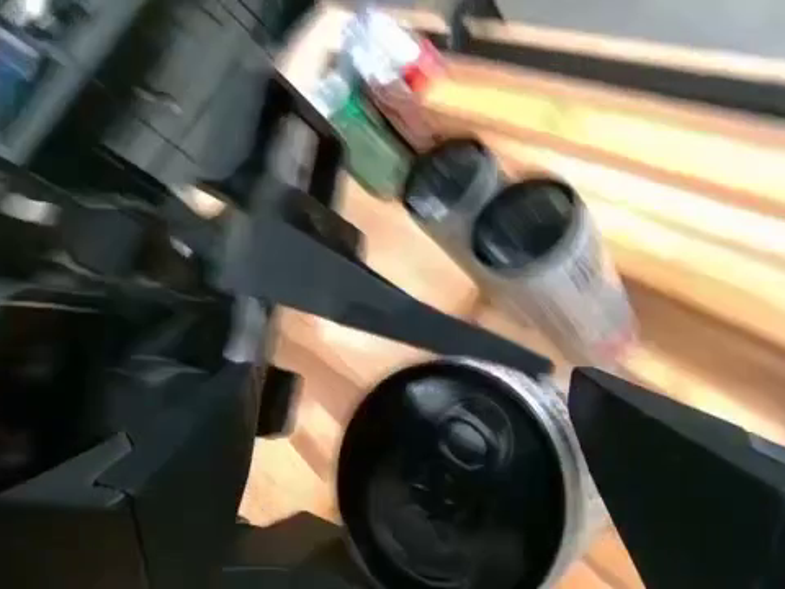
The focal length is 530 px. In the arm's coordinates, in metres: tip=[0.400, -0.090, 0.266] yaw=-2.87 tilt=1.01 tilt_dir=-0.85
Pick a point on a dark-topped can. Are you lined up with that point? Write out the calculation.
Dark-topped can: at (457, 476)
Going straight down, the gripper lands at: (467, 405)
Gap right in the image: about -0.006 m
Gap up in the image: about -0.015 m
Image right, in the arm's axes = (cos(yaw), sin(yaw)) = (cos(-2.87), sin(-2.87)) = (-0.963, -0.268)
Image up, in the arm's axes = (-sin(yaw), cos(yaw)) = (0.268, -0.963)
Move = gap right * image right + gap up * image up = -0.006 * (-0.963, -0.268) + (-0.015) * (0.268, -0.963) = (0.002, 0.016) m
Goal = tip + move = (0.400, -0.090) + (0.002, 0.016) = (0.402, -0.074) m
Length of the move = sqrt(0.002^2 + 0.016^2) = 0.016 m
Lined up (within 0.02 m)? 0.016 < 0.02, so yes
